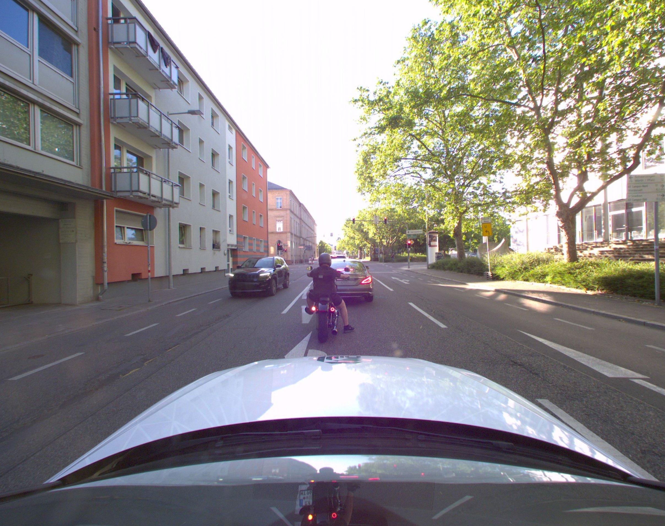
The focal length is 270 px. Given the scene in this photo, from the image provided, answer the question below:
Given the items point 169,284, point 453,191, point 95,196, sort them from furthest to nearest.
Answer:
1. point 453,191
2. point 169,284
3. point 95,196

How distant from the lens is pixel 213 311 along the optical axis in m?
8.08

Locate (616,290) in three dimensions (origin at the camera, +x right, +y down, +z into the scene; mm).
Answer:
(9148, 870, 8520)

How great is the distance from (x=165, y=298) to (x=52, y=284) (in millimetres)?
3327

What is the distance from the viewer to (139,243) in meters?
11.9

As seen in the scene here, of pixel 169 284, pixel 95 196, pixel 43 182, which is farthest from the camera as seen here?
pixel 169 284

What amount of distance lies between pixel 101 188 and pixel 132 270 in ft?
10.8

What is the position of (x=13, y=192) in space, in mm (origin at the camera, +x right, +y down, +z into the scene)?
(-8774, -1913, 7369)

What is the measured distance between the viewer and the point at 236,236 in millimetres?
22337

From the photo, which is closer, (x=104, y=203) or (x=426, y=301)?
(x=426, y=301)

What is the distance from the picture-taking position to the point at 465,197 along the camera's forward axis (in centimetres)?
1964

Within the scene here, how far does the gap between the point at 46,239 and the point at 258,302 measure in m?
7.43

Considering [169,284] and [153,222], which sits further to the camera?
[169,284]

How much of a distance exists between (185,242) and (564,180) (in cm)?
2020

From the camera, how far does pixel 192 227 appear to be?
15.6 m

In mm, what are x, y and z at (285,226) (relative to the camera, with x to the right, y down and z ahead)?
(-8566, -6560, 48617)

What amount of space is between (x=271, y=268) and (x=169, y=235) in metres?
5.84

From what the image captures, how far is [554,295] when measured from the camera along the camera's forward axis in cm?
923

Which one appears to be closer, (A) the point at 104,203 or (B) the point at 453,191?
(A) the point at 104,203

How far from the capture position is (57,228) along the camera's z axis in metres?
9.14

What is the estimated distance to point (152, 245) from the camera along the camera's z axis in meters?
12.3

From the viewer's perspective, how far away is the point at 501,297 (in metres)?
9.46

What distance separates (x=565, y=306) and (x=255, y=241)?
80.6ft
